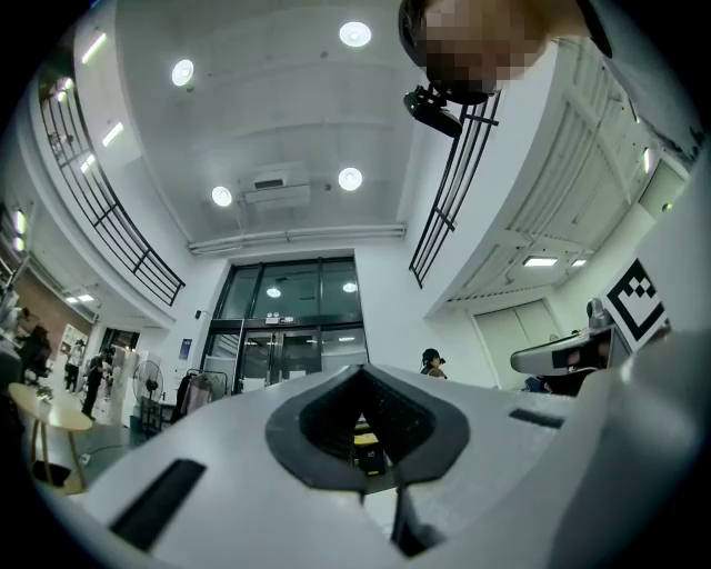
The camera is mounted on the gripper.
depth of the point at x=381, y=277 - 3.98 m
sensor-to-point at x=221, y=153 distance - 3.06 m
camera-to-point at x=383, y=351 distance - 2.97 m
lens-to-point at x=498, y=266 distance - 2.55 m
